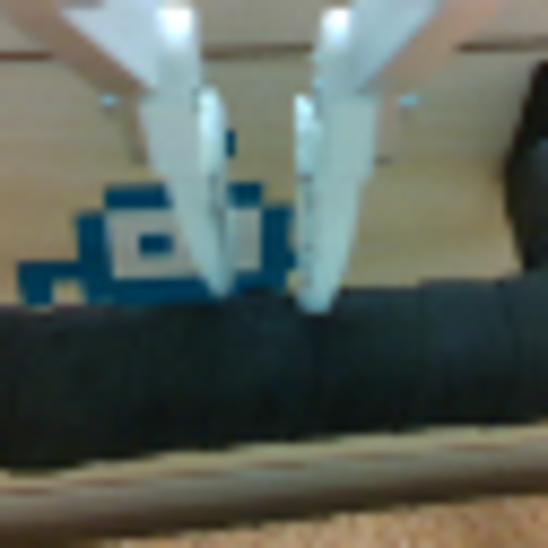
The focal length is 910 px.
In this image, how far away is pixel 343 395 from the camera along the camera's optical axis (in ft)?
0.570

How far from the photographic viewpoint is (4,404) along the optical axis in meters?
0.168

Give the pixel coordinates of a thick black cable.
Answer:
[274, 378]

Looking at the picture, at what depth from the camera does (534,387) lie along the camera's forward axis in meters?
0.178

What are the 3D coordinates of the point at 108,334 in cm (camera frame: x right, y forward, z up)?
(-3.1, 17.2, -1.1)

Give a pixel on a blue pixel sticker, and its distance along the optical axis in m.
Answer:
(143, 256), 0.254 m

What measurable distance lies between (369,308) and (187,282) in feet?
0.315

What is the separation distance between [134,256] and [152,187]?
0.023m

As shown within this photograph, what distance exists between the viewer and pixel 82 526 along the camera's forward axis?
0.325 metres

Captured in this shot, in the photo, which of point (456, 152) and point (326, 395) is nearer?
point (326, 395)

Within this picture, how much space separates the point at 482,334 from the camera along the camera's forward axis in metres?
0.175

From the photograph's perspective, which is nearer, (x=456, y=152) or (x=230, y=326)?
(x=230, y=326)

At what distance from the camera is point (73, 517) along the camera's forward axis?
1.056 feet

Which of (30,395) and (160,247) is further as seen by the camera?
(160,247)

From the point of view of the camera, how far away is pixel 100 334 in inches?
6.78

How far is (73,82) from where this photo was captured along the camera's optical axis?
0.219m

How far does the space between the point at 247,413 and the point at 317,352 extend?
17 millimetres

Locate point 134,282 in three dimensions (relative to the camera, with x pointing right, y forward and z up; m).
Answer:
(-0.039, 0.260, -0.002)

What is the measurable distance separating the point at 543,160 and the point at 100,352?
118mm
